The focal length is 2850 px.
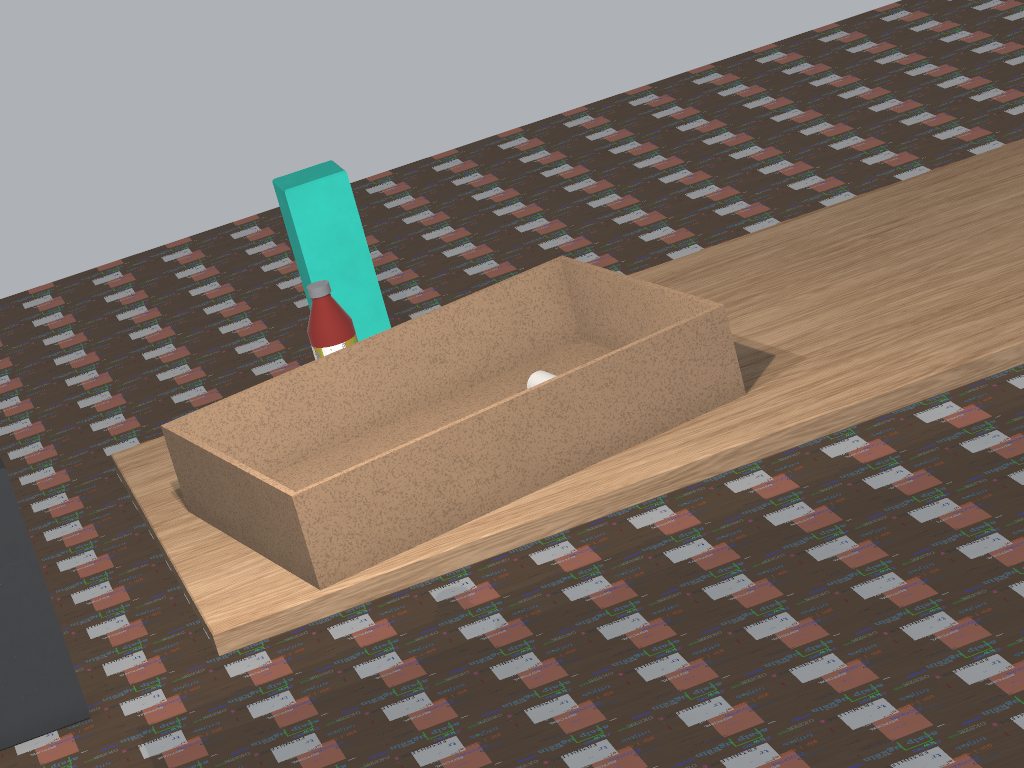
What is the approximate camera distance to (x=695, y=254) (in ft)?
13.264

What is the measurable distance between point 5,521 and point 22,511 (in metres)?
1.273

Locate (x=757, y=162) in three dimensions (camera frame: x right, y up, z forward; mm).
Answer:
(631, 569, 7315)

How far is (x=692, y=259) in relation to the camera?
402.5 centimetres

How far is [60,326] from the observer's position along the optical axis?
7.526 meters

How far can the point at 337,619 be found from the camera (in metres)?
5.291

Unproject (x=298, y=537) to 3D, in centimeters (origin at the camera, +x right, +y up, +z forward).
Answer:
(-24.4, -17.5, 325.4)

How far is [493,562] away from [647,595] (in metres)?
0.415

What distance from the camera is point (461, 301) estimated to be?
372.3 centimetres

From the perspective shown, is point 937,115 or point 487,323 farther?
point 937,115

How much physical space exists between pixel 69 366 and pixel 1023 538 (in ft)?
10.031

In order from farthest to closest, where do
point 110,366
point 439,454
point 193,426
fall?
point 110,366 → point 193,426 → point 439,454

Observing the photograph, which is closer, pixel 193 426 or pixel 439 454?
pixel 439 454

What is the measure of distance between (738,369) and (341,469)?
1.708ft

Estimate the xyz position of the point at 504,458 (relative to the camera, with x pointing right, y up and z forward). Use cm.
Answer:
(-0.9, -8.7, 334.2)

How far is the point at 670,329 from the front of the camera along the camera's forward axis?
3419mm

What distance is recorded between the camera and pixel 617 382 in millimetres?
3397

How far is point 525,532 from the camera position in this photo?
3300 mm

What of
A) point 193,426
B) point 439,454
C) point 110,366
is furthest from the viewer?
point 110,366

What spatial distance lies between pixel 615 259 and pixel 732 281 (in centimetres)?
297.8

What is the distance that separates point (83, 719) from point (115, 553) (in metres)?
0.784

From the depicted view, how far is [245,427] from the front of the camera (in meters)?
3.608
